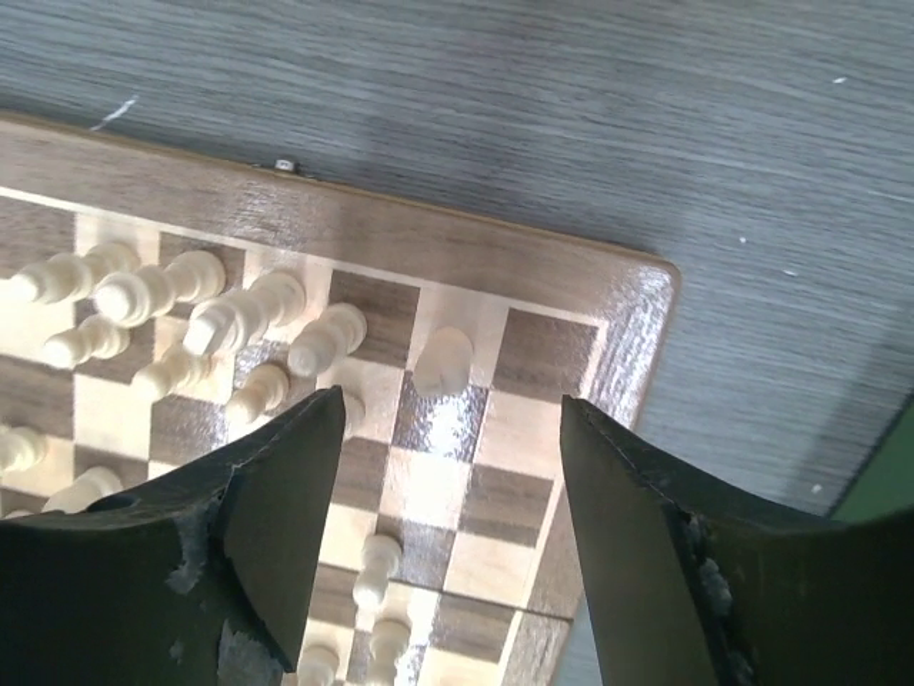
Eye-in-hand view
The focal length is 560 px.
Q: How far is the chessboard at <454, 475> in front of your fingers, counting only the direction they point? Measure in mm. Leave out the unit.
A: 13
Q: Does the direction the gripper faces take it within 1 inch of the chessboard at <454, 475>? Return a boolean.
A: false
